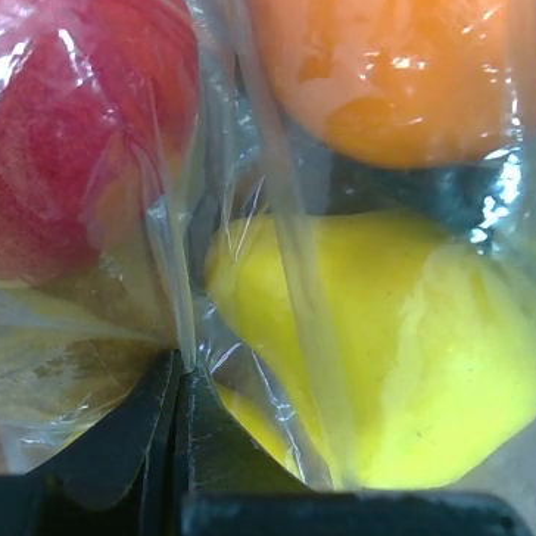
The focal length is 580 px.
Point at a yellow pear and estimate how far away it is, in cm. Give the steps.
Location: (448, 368)
Edge pixels: (322, 218), (485, 456)
Size in pixels = √((485 - 322)² + (456 - 218)²) = 288 px
True size ≈ 7.4 cm
Distance = focal length · true size / size in pixels = 580 · 7.4 / 288 = 14.9 cm
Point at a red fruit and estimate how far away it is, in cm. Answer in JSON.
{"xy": [13, 52], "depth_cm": 11.2}
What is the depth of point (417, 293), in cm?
13.8
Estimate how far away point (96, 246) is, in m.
0.14
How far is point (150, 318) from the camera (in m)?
0.16
